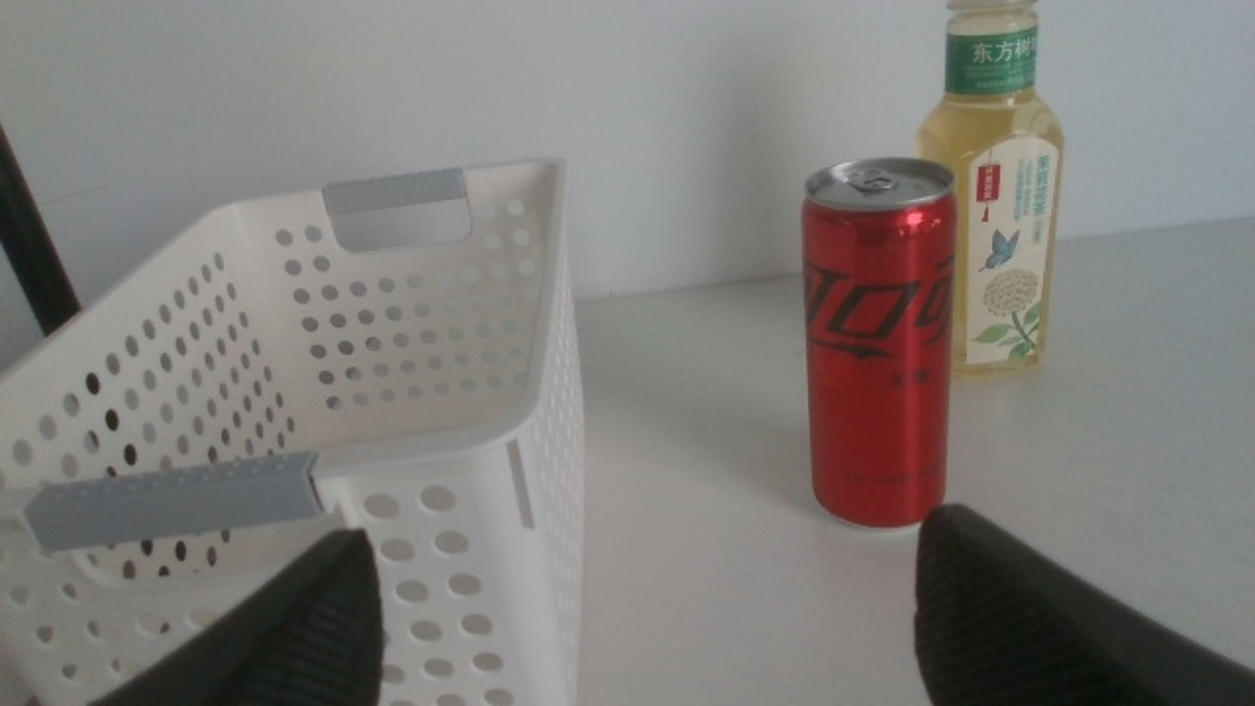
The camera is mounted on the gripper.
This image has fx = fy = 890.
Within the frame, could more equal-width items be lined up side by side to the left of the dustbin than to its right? no
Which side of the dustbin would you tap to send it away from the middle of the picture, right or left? right
